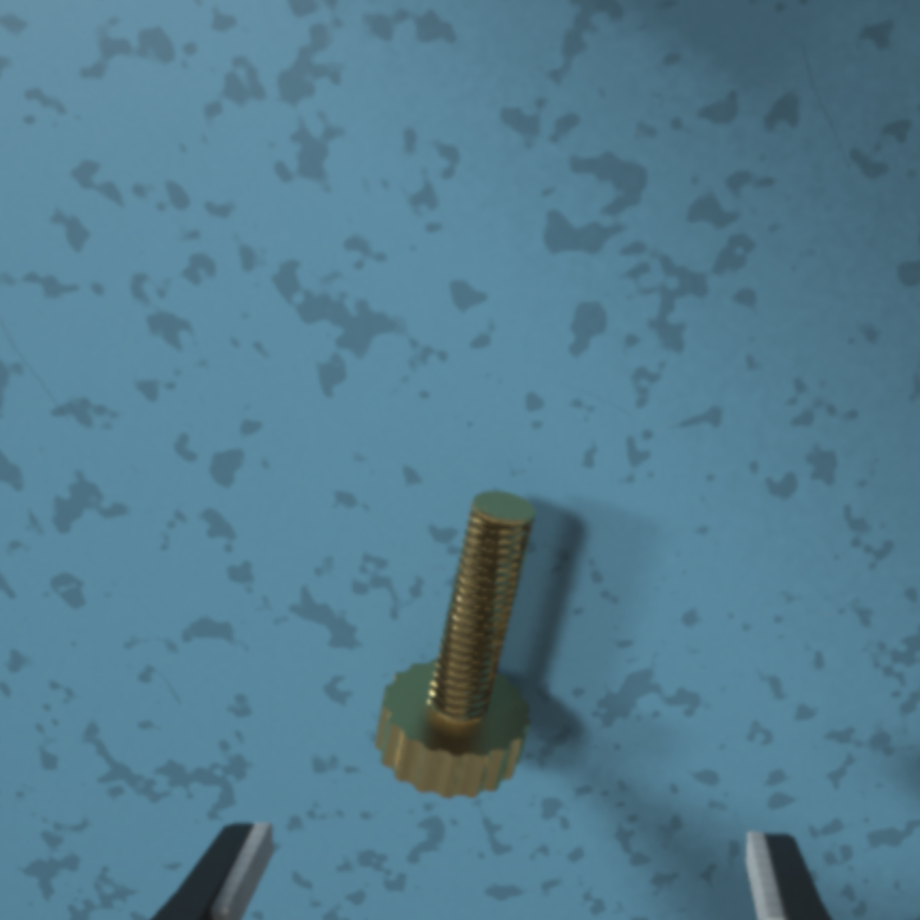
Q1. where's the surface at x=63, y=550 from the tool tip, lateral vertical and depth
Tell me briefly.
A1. The surface at x=63, y=550 is 9.5 cm to the left, 1.2 cm up and 6.9 cm forward.

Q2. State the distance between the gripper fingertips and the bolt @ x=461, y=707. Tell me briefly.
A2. That's about 5.4 cm.

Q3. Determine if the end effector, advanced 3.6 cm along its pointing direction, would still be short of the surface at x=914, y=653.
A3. Yes.

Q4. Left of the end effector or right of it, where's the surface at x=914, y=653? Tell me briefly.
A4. From what I can see, right.

